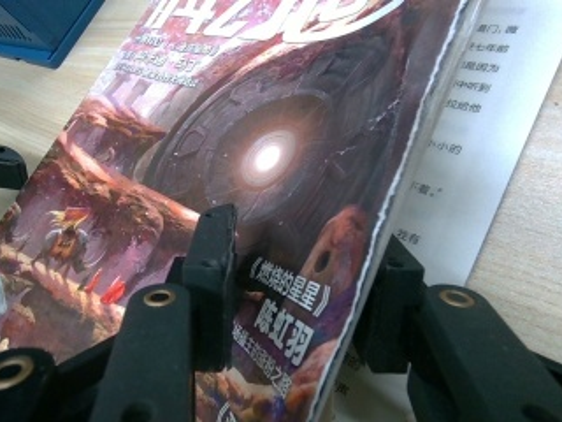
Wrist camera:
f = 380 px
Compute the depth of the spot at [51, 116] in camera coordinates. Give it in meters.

0.201

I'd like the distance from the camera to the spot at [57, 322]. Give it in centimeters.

13.3

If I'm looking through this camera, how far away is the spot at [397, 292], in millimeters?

71

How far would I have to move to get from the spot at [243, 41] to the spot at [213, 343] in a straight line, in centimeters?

13.2

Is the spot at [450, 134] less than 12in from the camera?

yes

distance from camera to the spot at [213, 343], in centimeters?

7.5

